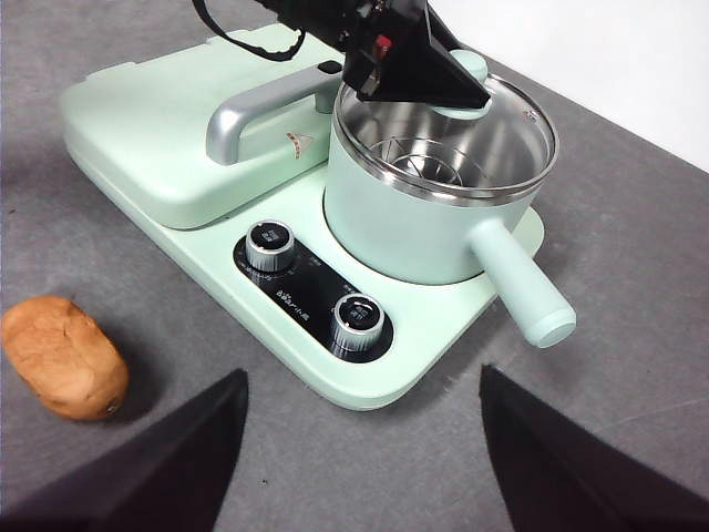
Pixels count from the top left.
Robot, how far are your fingertips from the potato in meters? Roughly is fine.
0.25 meters
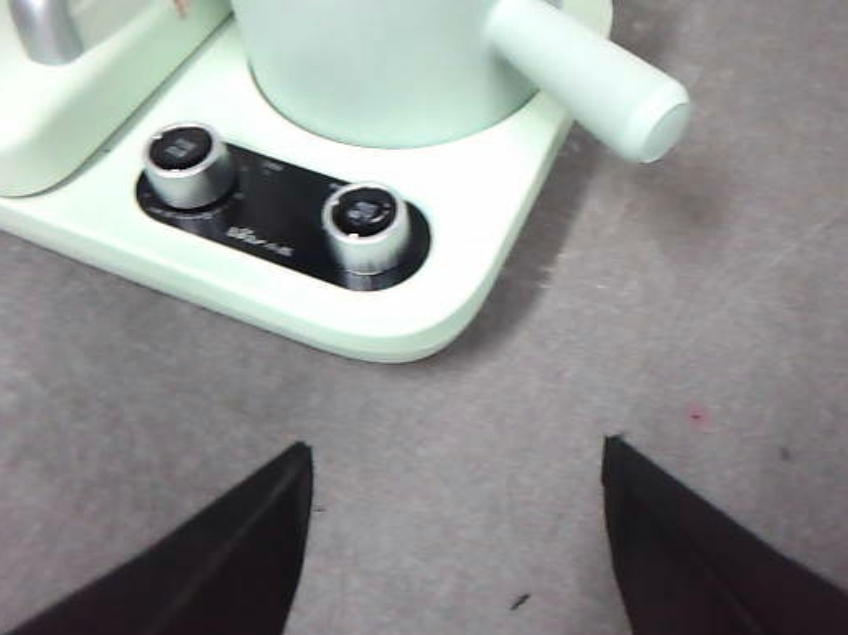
Robot, how far are your fingertips from the steamer at column 392, row 51 in meters? Roughly is fine.
0.21 meters
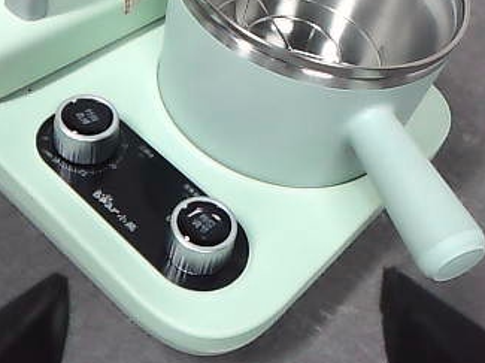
Robot, how far are your fingertips from the steamer at column 257, row 96 in meters? Roughly is fine.
0.21 meters
